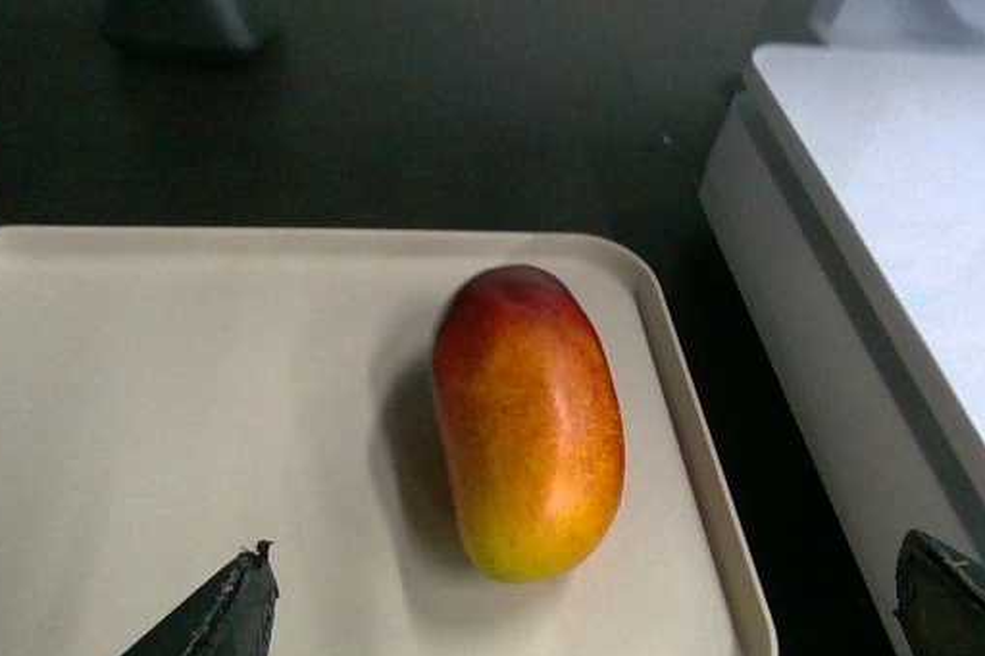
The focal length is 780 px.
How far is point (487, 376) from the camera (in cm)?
23.3
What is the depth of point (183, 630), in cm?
8.1
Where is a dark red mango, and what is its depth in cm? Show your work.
Position in the image: (530, 424)
Endpoints: (441, 439), (621, 404)
Span in the image = √((621 − 441)² + (439 − 404)²) = 183 px
Actual span ≈ 5.6 cm
Depth = focal length × actual span / span in the image = 780 × 5.6 / 183 = 23.9 cm
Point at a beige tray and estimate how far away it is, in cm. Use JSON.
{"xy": [110, 424], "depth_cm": 27.6}
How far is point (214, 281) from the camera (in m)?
0.33
